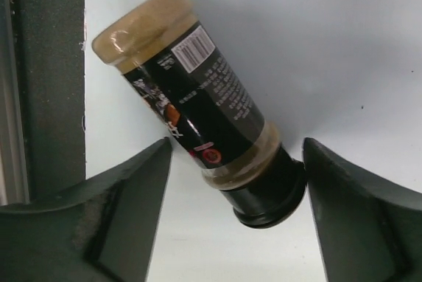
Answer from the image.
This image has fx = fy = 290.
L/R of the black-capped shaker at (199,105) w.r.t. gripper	left
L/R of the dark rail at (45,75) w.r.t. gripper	left
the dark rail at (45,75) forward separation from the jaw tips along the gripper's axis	1.7 centimetres
